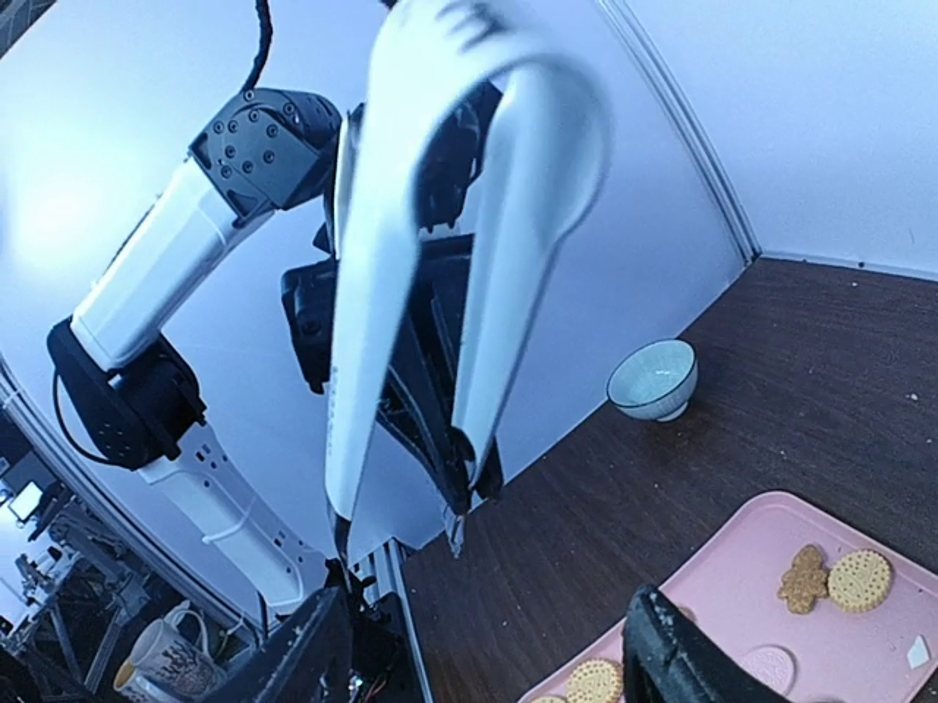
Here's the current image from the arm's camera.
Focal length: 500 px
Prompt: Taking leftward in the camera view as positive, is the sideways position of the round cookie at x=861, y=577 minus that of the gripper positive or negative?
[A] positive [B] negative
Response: [B]

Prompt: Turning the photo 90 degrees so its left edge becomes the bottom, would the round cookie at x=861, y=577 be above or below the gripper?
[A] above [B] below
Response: [A]

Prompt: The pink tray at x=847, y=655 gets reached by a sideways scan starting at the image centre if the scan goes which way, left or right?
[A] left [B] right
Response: [B]

